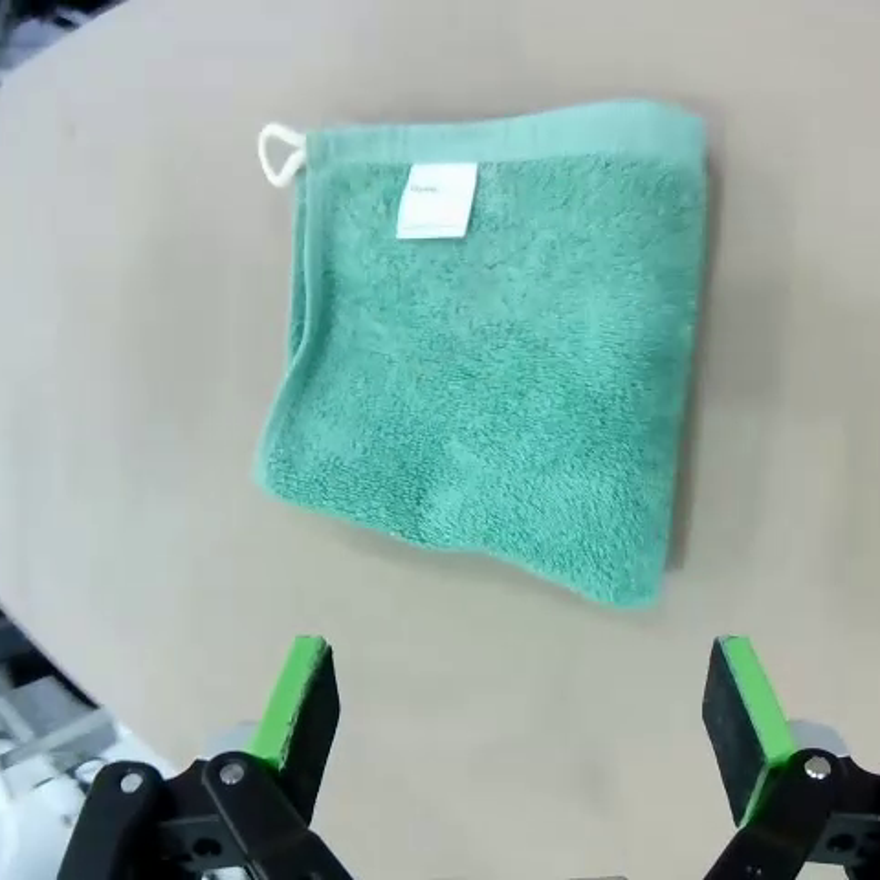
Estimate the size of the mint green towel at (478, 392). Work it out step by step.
True span ≈ 16.7 cm
Edges: (457, 551), (515, 119)
Span in pixels = √((515 - 457)² + (551 - 119)²) = 436 px
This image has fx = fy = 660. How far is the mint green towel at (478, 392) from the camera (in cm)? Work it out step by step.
Depth = focal length × true span / span in pixels = 660 × 16.7 / 436 = 25.3 cm
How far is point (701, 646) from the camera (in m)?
0.242
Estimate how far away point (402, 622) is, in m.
0.306
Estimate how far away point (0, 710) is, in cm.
149.6
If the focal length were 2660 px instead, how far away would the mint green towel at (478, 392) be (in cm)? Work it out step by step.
Depth = focal length × true span / span in pixels = 2660 × 16.7 / 436 = 101.9 cm
